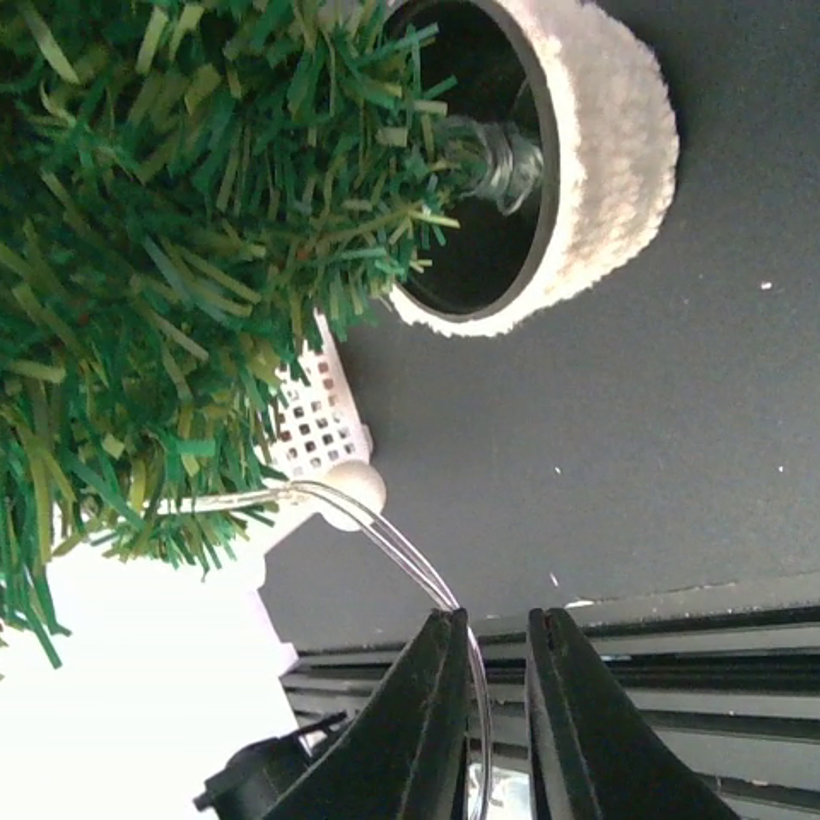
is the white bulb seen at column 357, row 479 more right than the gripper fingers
no
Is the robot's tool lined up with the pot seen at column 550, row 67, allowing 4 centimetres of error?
no
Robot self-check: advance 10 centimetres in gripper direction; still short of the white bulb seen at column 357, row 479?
yes
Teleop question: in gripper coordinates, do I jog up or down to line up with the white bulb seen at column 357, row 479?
down
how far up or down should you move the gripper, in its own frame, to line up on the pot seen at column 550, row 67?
up by 0.076 metres
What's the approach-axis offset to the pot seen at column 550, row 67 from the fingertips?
0.114 metres
